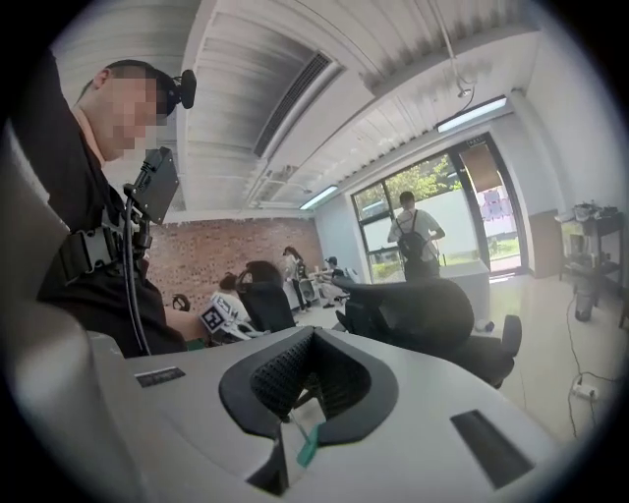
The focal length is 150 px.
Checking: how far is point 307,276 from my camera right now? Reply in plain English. It's 17.6 feet away.
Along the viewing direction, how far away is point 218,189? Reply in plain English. Somewhere near 13.2 feet.
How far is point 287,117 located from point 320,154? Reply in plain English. Roughly 6.7 feet in a straight line.
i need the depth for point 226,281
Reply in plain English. Maybe 7.4 feet.
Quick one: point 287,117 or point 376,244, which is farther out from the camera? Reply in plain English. Point 376,244 is further away.
